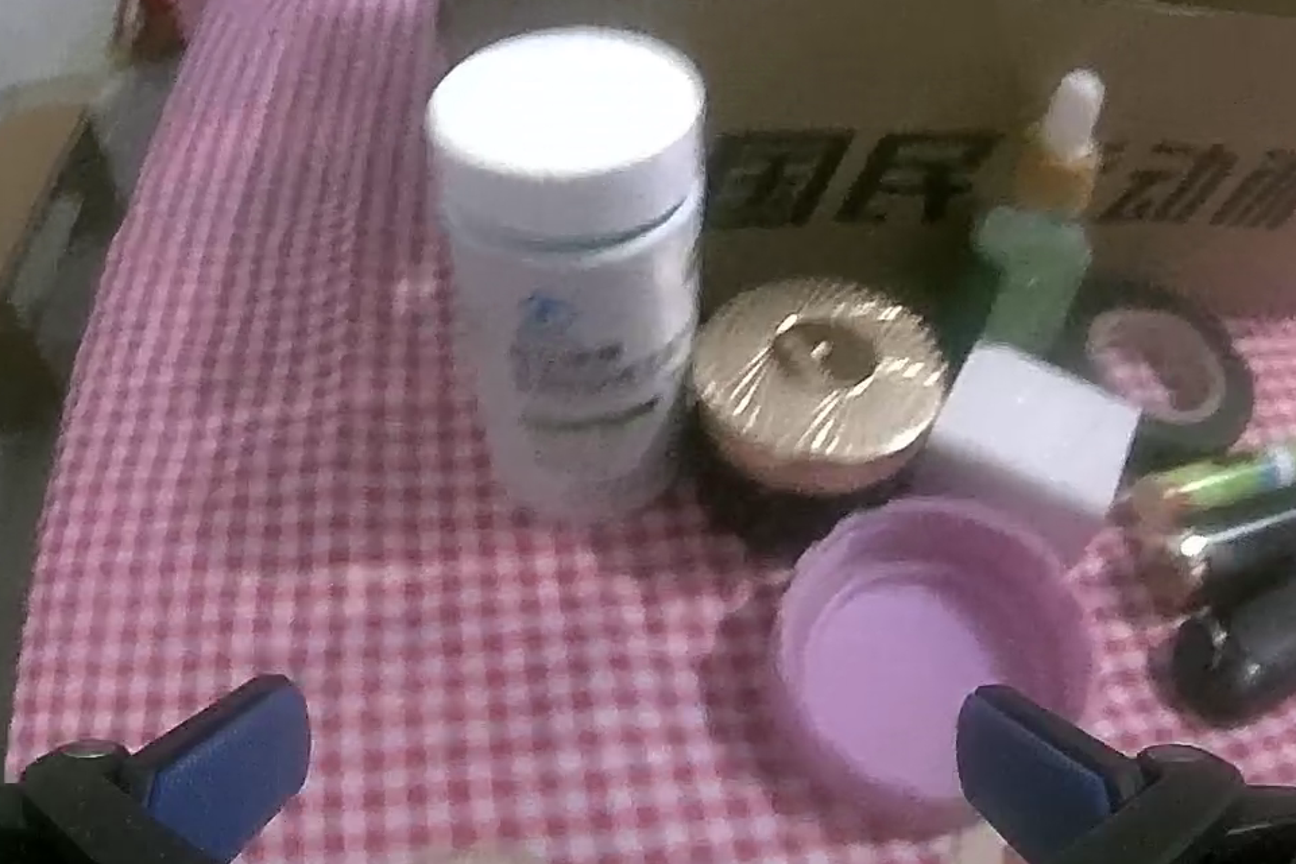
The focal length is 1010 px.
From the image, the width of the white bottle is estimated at 0.05 m.
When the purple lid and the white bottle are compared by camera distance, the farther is the purple lid.
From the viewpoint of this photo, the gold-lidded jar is 0.21 m away.
